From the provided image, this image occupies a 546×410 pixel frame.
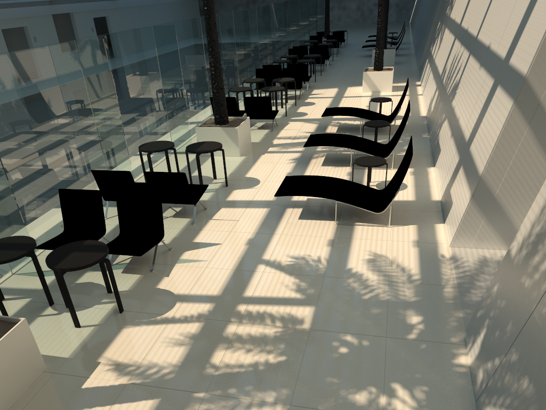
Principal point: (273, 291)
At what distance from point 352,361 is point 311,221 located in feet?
11.0

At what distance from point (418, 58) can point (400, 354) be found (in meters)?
19.8

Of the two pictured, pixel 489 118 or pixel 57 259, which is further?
pixel 489 118

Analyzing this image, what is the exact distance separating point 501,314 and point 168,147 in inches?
268

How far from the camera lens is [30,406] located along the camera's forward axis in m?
4.39

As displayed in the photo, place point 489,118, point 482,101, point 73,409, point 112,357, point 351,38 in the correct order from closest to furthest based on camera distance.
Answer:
point 73,409, point 112,357, point 489,118, point 482,101, point 351,38

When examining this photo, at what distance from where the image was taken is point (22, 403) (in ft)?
14.5

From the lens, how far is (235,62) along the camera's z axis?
49.0 feet

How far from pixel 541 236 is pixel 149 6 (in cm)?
3589

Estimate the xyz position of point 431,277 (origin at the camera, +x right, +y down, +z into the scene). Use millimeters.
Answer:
(2020, -182, 5920)

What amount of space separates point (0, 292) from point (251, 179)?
16.6 ft

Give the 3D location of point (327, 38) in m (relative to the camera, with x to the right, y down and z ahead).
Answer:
(2.93, -13.71, 25.17)

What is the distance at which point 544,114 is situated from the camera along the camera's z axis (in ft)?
17.7

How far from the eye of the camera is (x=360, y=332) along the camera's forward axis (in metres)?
5.06

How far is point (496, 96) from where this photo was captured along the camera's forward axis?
620cm

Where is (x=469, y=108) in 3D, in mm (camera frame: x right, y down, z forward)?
(3232, -3006, 7646)

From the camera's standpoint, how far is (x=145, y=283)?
6.16 m

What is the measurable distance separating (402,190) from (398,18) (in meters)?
40.1

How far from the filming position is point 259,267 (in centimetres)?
636

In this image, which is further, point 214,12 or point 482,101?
point 214,12

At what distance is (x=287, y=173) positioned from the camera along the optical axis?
947cm

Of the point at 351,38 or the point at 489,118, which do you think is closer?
the point at 489,118

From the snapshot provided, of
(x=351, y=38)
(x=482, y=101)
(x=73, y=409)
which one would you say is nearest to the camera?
(x=73, y=409)
